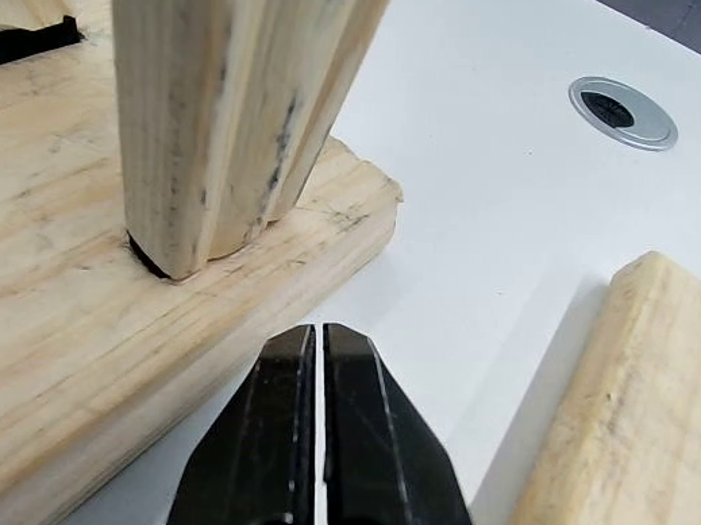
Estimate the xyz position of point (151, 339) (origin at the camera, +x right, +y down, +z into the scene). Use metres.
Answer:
(-0.043, 0.016, 0.084)

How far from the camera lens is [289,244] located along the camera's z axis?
105 mm

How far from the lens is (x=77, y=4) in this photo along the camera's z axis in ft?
0.501

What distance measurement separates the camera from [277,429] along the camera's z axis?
61 mm

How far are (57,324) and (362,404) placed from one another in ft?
0.220

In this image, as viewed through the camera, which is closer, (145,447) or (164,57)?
(164,57)

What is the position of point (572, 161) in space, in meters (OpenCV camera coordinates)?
(0.102, -0.046, 0.206)

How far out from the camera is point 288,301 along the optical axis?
0.351 feet

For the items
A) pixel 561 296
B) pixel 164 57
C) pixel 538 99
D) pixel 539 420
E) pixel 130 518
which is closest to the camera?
pixel 164 57

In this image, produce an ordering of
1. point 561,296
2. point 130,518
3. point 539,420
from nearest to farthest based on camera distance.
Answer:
point 130,518 → point 539,420 → point 561,296

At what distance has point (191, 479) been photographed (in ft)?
0.184

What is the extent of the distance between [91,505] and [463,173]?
6.84 inches

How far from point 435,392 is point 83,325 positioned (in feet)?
0.306

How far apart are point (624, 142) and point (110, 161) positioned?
234 mm

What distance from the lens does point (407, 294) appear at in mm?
140

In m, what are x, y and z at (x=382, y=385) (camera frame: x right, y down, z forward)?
(0.006, 0.022, 0.071)

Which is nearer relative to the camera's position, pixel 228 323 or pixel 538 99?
pixel 228 323

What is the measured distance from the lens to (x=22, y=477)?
0.066m

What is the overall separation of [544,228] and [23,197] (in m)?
0.176

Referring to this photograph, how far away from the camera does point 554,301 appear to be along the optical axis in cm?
15.2

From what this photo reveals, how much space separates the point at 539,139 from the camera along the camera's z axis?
21.1 cm

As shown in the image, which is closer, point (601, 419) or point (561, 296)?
point (601, 419)

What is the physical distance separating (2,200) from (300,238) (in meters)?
0.074
